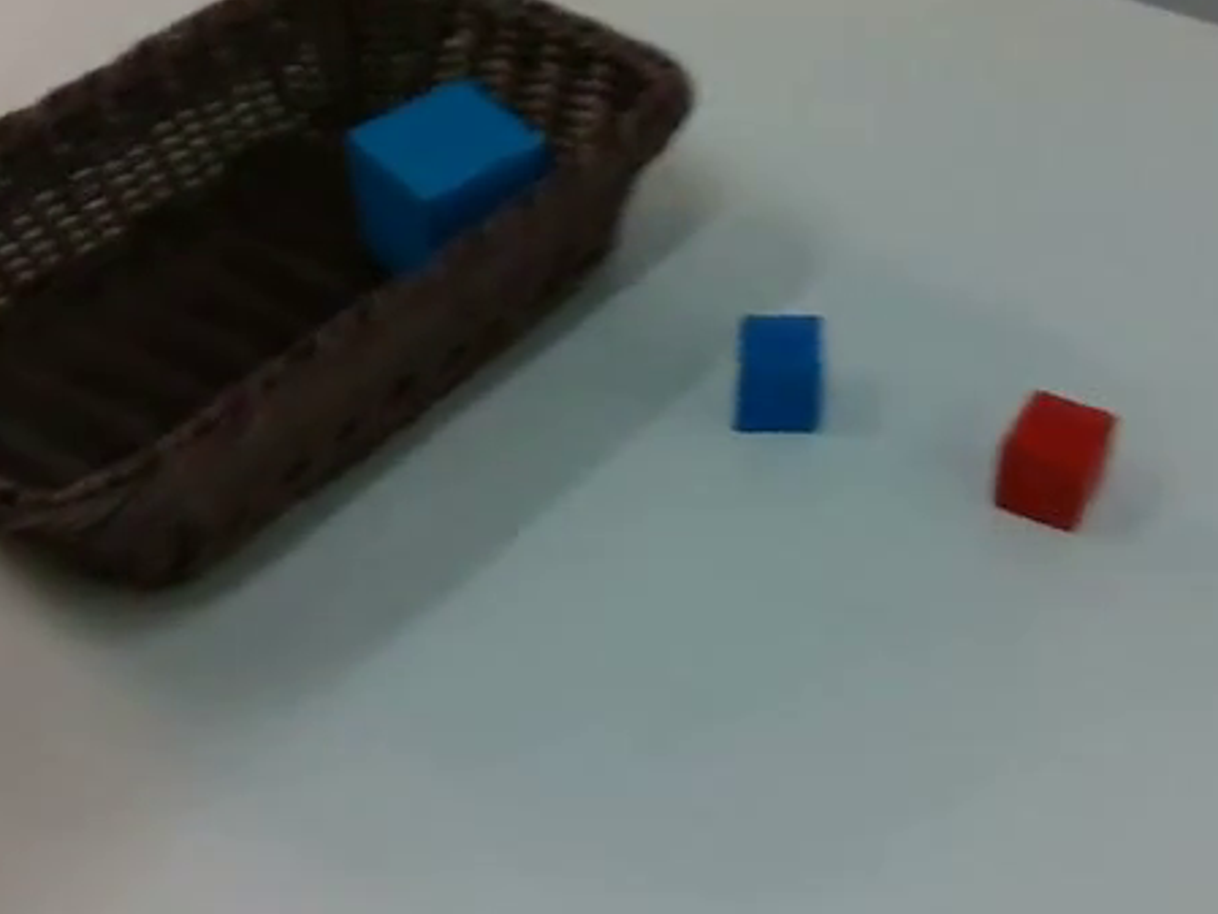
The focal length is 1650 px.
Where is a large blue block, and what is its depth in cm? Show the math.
Position in the image: (446, 166)
Opposite edges: (358, 221), (505, 110)
Apparent size = √((505 − 358)² + (221 − 110)²) = 184 px
Physical size ≈ 6.7 cm
Depth = focal length × physical size ÷ apparent size = 1650 × 6.7 ÷ 184 = 60.1 cm
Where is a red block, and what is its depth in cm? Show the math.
Position in the image: (1056, 457)
Opposite edges: (1032, 518), (1071, 402)
Apparent size = √((1071 − 1032)² + (518 − 402)²) = 122 px
Physical size ≈ 3.8 cm
Depth = focal length × physical size ÷ apparent size = 1650 × 3.8 ÷ 122 = 51.4 cm
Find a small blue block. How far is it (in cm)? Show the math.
Position in the image: (774, 372)
Opposite edges: (778, 315), (778, 432)
Apparent size = 432 − 315 = 117 px
Physical size ≈ 3.9 cm
Depth = focal length × physical size ÷ apparent size = 1650 × 3.9 ÷ 117 = 55.0 cm
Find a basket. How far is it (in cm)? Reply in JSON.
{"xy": [150, 508], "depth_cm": 46.5}
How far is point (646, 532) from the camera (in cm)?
53.6
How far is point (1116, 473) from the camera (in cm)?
54.9
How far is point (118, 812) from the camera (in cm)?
46.9
